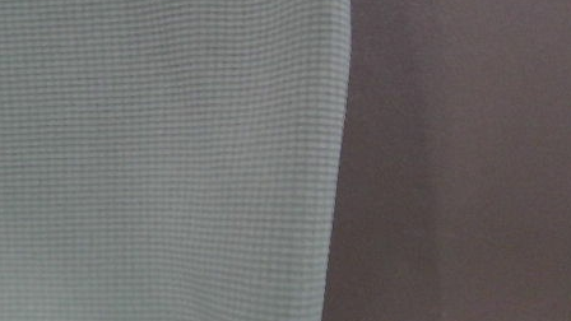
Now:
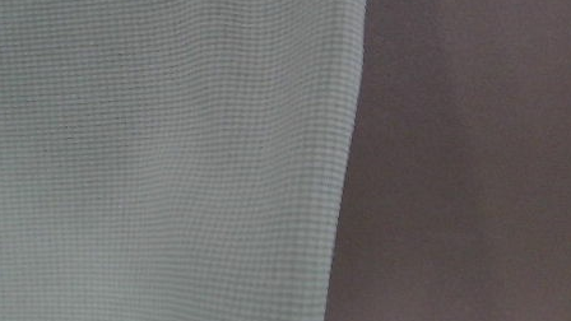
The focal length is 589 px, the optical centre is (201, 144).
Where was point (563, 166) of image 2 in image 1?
[550, 159]
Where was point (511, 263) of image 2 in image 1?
[493, 265]
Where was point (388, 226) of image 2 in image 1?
[359, 223]
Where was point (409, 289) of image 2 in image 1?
[382, 294]
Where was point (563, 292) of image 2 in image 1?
[548, 298]
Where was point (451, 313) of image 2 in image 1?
out of view
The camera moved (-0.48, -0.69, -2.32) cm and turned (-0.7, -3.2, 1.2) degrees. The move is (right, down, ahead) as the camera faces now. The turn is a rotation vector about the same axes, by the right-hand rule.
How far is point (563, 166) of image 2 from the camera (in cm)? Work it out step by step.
In image 1: (550, 159)
Lens distortion: small
Corrected for the turn = (550, 159) rotated by (0.7, 3.2, -1.2) degrees = (596, 144)
Parallax in x = 596 - 563 = 33 px
Pixels from centre = 596 - 201 = 395 px
Depth = (focal length * move right - pixels from centre * move ahead) / parallax = (589 * (-0.48) - 395 * (-2.32)) / 33 = (-282.72 - (-916.4)) / 33 = 633.68 / 33 = 19.2 cm
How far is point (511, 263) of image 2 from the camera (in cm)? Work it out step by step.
In image 1: (493, 265)
Lens distortion: small
Corrected for the turn = (493, 265) rotated by (0.7, 3.2, -1.2) degrees = (537, 254)
Parallax in x = 537 - 511 = 26 px
Pixels from centre = 537 - 201 = 336 px
Depth = (focal length * move right - pixels from centre * move ahead) / parallax = (589 * (-0.48) - 336 * (-2.32)) / 26 = (-282.72 - (-779.52)) / 26 = 496.8 / 26 = 19.1 cm
